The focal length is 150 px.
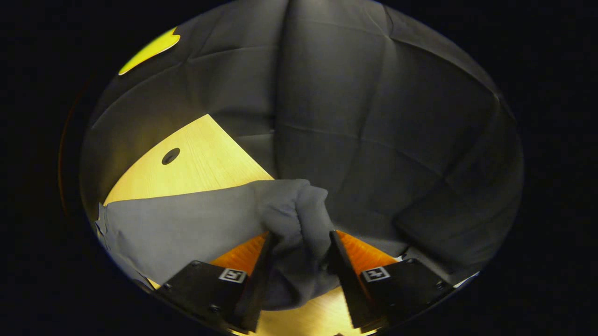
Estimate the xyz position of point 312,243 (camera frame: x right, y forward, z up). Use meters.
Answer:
(0.011, 0.124, -0.075)

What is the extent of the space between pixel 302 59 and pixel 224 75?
0.22m

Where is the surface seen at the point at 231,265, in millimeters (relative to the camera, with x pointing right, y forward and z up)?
(-45, 71, -69)

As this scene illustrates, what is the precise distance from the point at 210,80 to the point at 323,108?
1.086ft

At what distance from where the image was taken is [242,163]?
214 millimetres

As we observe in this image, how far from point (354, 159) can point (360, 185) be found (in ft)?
0.33

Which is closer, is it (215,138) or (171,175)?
(171,175)

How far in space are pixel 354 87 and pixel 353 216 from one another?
0.45 metres

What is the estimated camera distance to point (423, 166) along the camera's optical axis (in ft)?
1.07

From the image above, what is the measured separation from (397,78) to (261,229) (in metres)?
0.44

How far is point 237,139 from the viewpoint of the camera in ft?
1.56

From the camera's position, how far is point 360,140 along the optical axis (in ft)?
1.26

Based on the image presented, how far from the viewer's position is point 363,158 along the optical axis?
410 mm

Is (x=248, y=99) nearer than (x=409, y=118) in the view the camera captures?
No

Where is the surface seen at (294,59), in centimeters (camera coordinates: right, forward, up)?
(-1.5, 29.5, 34.4)

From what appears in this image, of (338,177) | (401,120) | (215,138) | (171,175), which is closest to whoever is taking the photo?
(171,175)

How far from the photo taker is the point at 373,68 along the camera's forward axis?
0.25m

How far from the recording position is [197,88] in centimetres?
26.9

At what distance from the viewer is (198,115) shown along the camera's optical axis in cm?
33.8

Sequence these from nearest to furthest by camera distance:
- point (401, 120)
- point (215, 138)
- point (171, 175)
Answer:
point (171, 175) < point (215, 138) < point (401, 120)

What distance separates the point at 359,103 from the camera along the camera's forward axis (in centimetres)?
32.5

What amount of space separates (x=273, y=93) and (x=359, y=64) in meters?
0.28

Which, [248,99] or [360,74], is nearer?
[360,74]
